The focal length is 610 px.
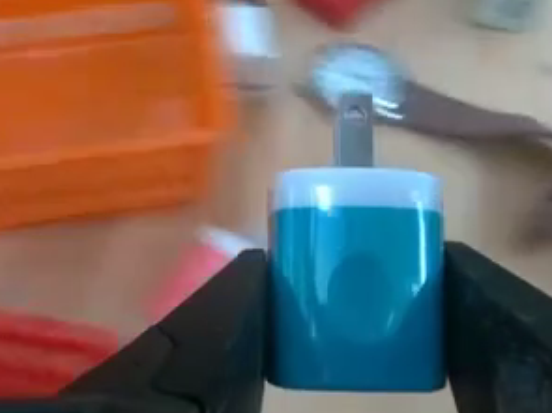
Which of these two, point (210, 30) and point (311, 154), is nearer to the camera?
point (210, 30)

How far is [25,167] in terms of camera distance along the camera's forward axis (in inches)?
7.26

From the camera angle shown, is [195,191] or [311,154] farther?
[311,154]

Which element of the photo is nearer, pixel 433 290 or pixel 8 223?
pixel 433 290

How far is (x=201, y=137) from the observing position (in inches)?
7.21

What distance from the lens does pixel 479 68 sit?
0.272 metres

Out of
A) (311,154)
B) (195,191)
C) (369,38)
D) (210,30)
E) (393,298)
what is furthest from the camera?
(369,38)

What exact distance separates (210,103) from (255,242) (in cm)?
5.8

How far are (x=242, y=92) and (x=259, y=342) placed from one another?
0.624 feet

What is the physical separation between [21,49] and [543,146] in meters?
0.229

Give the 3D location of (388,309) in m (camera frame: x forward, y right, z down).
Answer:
(0.088, 0.016, 0.015)

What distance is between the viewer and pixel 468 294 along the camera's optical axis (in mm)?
88

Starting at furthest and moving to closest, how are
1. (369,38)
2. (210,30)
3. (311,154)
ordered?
(369,38) → (311,154) → (210,30)

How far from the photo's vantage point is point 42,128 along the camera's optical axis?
253mm

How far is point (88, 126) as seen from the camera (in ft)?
0.834

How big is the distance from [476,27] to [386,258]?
0.231m

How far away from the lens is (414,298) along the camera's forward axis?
89 millimetres

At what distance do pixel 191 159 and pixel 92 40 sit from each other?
106mm

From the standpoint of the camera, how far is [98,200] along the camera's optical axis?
0.717ft

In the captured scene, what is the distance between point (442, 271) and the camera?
96mm

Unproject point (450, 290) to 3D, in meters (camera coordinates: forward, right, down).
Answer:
(0.094, 0.027, 0.013)

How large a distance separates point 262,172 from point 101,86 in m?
0.082

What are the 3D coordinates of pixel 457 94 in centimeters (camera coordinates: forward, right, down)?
(26.4, 8.1, -5.0)
